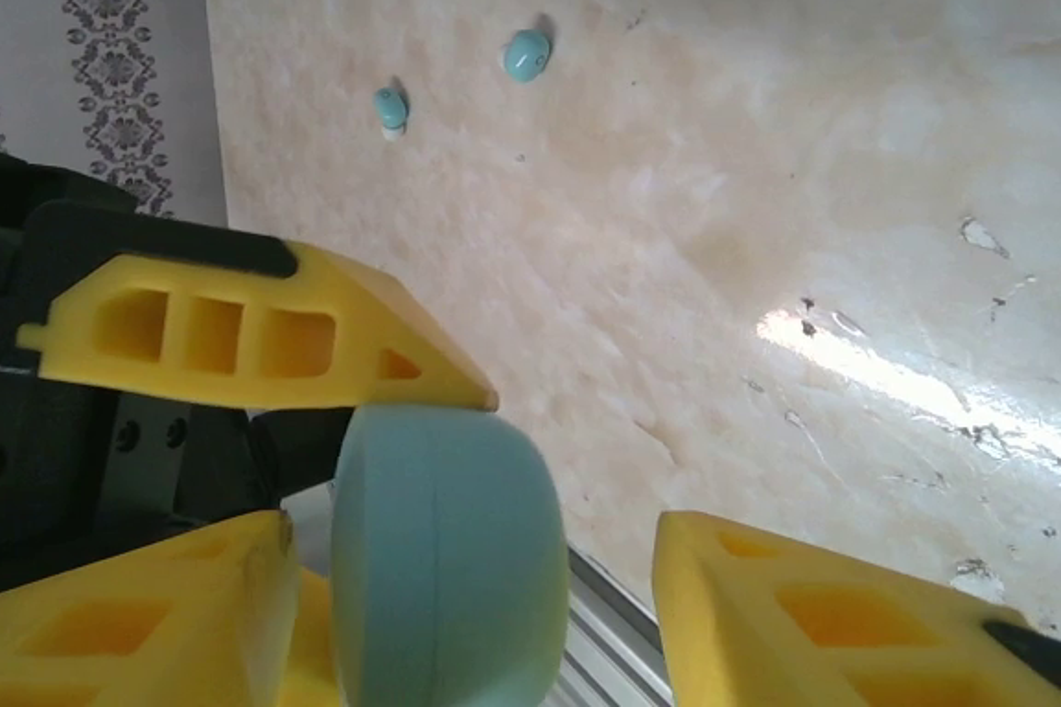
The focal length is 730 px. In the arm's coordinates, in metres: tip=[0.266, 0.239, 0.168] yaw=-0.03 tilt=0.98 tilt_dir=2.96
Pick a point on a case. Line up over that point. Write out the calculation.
Case: pixel (444, 560)
Going straight down, the gripper lands at: (999, 301)
Gap right in the image ≈ 0.005 m (measured in the arm's xy plane; from this camera angle, the point appears left of the landing spot)
Gap up in the image ≈ 0.005 m (measured in the arm's xy plane; from this camera angle, the point appears below the landing spot)
Image right, in the arm's axes = (cos(yaw), sin(yaw)) = (cos(-0.03), sin(-0.03)) = (1.000, -0.030)
Image up, in the arm's axes = (-sin(yaw), cos(yaw)) = (0.030, 1.000)
Move = gap right * image right + gap up * image up = 0.005 * (1.000, -0.030) + 0.005 * (0.030, 1.000) = (0.005, 0.005) m
Goal = tip + move = (0.266, 0.239) + (0.005, 0.005) = (0.271, 0.244) m
Distance to move = sqrt(0.005^2 + 0.005^2) = 0.007 m
Already lined up (within 0.02 m)? 0.007 < 0.02, so yes
